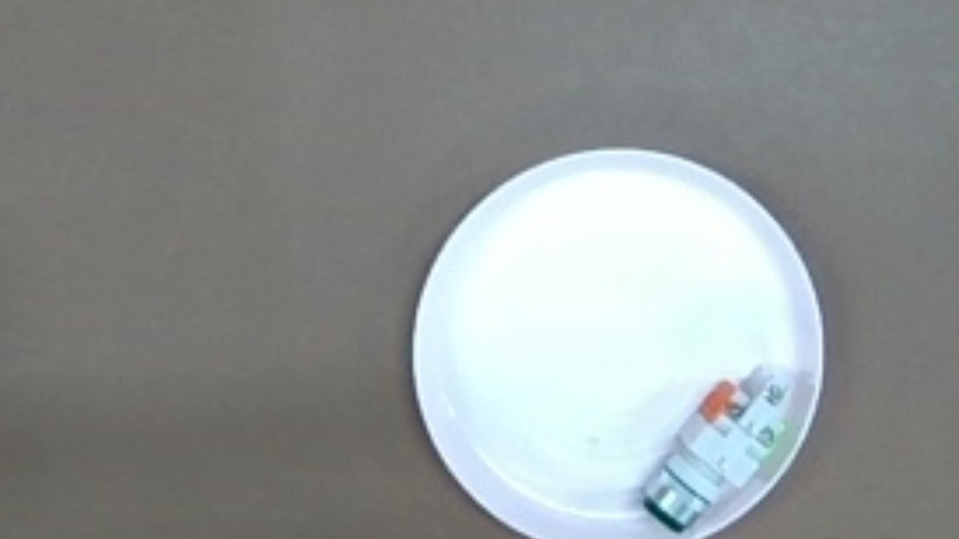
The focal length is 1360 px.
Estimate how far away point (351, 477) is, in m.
0.636
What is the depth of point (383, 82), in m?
0.620
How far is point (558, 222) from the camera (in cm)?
62.0
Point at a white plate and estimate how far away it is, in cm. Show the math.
Location: (621, 281)
Edge pixels: (414, 353), (820, 353)
Size in pixels = 820 − 414 = 406 px
Actual size ≈ 18.4 cm
Distance from the camera = focal length × actual size / size in pixels = 1360 × 18.4 / 406 = 61.6 cm
